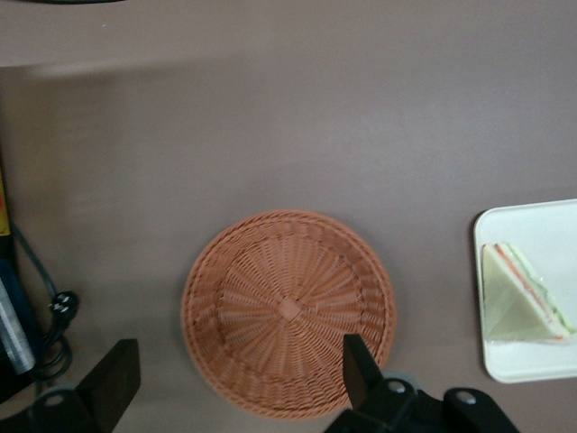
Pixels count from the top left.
Where in the image do you see any tray, and how far from the camera (in centimetres)?
(541, 229), 52.1 cm
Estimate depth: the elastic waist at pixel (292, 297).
I can't spot any elastic waist.
Tell me the distance between the spot at (246, 179) and the spot at (226, 163).
3.8 cm.
how far apart the sandwich at pixel (524, 293) and the spot at (223, 295)
41.9 cm.
In this picture, how far from the camera is the basket at pixel (289, 310)?
52.0 cm.
For this image, determine the depth of the spot at (514, 235).
52.2 cm.
